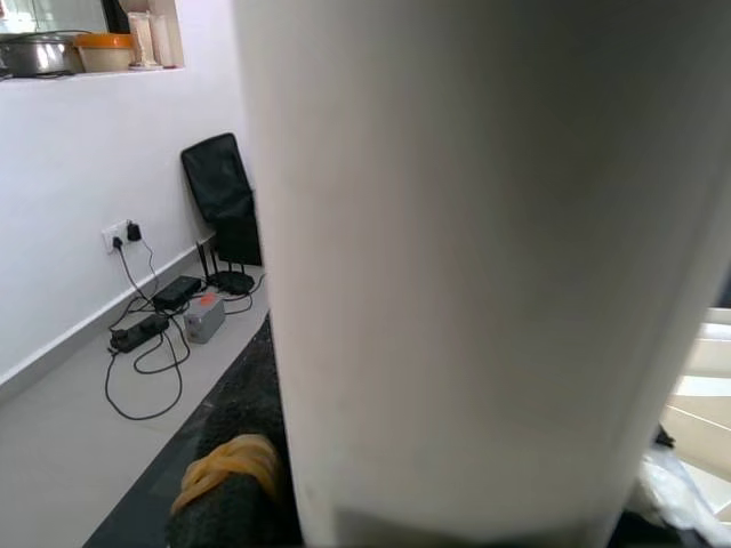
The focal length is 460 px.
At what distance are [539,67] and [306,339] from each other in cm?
4.1

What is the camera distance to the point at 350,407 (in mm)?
60

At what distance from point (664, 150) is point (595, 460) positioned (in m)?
0.041

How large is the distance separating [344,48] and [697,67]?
34mm

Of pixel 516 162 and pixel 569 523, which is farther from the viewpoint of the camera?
pixel 569 523

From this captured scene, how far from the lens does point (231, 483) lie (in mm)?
64

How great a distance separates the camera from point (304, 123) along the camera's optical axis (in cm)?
5.1

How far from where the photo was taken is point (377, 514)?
0.214 ft

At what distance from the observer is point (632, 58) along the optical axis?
0.043 meters

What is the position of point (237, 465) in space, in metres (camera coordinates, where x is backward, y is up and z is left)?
(-0.066, -0.029, 0.019)

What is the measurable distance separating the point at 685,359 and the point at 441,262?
3.7cm

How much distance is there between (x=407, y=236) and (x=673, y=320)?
0.108 feet

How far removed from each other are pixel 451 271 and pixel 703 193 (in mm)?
28

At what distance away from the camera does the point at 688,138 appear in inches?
1.80

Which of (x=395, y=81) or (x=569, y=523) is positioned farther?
(x=569, y=523)

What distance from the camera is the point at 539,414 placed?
0.187 ft

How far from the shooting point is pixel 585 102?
4.4 cm

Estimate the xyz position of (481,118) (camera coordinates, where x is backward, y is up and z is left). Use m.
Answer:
(-0.046, 0.015, -0.011)

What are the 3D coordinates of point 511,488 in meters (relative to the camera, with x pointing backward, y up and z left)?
(-0.062, -0.030, -0.019)

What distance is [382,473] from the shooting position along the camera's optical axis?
0.062 meters
